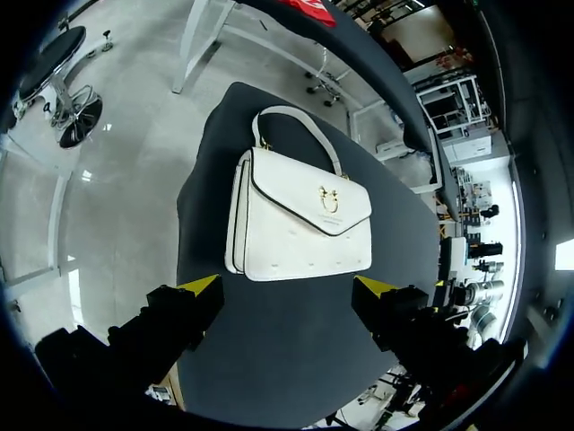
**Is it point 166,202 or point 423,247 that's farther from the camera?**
Point 166,202

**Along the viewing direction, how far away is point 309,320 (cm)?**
26.6 cm

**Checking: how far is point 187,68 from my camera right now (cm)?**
80.4 cm

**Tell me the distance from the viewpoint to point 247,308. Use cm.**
21.4 cm

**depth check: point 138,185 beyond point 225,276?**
Yep

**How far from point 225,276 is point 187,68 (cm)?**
126.7 cm

